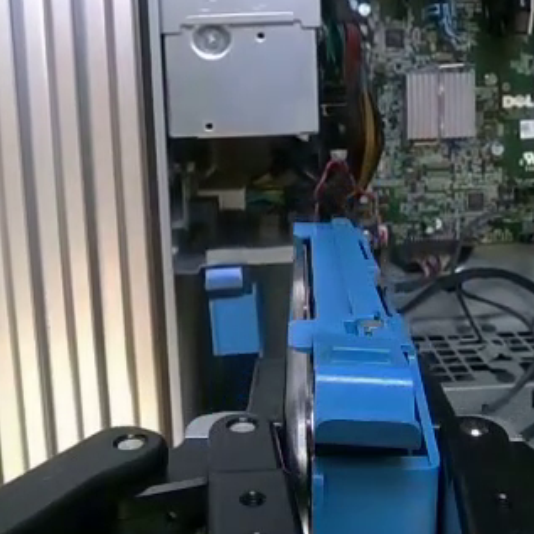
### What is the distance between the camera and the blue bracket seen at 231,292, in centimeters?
Somewhere near 29.2 cm.

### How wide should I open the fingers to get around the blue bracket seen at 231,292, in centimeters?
About 2.1 cm, judging by the image.

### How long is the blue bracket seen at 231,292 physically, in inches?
Roughly 1.6 in.

